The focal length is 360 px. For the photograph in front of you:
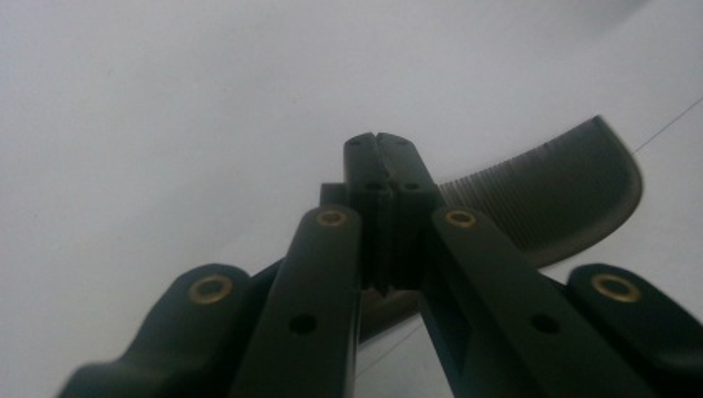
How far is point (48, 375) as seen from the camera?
139 mm

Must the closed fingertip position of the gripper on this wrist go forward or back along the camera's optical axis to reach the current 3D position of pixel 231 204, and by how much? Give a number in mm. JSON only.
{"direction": "forward", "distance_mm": 52}

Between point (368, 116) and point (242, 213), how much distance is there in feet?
0.244

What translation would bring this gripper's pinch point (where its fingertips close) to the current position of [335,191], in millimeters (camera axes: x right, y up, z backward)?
(-9, -3, 16)

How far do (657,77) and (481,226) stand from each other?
19.1 cm

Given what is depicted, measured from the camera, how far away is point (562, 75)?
188mm

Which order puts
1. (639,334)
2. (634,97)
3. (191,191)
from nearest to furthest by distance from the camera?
(639,334)
(191,191)
(634,97)

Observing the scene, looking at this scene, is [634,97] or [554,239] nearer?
[554,239]

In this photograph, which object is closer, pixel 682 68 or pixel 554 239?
pixel 554 239

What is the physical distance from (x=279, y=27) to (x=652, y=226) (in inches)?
8.17

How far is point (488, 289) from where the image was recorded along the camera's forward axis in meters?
0.061

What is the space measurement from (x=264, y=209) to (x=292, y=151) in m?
0.030

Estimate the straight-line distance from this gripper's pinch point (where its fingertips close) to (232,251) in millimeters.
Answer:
78

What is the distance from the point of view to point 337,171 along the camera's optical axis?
0.167 meters

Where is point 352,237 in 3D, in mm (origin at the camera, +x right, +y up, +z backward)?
(0, -8, -74)

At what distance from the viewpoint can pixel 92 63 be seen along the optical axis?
0.171m

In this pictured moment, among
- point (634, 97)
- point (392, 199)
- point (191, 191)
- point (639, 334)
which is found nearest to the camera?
point (639, 334)

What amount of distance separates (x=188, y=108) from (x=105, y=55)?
50 millimetres

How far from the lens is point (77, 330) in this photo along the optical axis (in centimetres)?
14.3

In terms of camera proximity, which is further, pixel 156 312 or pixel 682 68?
pixel 682 68

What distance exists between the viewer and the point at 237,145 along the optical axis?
167 millimetres

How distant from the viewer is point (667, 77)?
7.55 inches

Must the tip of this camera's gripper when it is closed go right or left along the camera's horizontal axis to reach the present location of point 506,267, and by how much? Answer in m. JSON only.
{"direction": "right", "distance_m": 0.024}

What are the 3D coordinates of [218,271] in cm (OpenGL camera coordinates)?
(-2.5, -1.4, -6.8)

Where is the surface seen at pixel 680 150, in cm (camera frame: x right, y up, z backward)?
(16.7, 2.5, -18.2)

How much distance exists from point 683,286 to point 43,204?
289 millimetres

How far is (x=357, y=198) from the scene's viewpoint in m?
0.084
